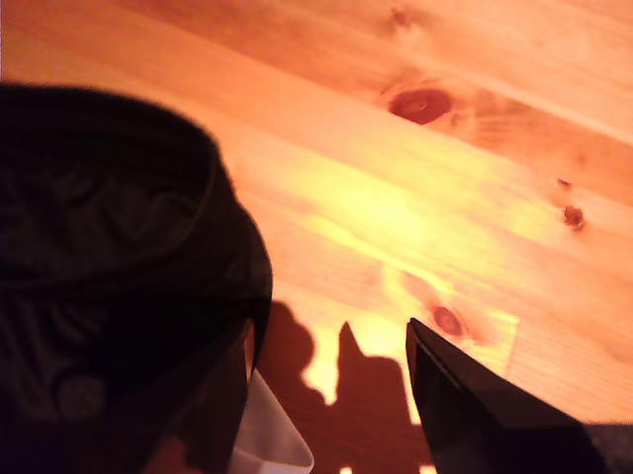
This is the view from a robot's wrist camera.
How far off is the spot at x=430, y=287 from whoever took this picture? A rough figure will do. 24 cm
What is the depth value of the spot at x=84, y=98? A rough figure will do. 24 cm
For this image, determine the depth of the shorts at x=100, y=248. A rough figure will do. 23 cm
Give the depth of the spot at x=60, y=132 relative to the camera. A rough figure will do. 24 cm
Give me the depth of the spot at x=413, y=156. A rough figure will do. 28 cm
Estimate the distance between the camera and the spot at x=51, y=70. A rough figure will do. 28 cm
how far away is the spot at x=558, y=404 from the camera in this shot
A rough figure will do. 22 cm
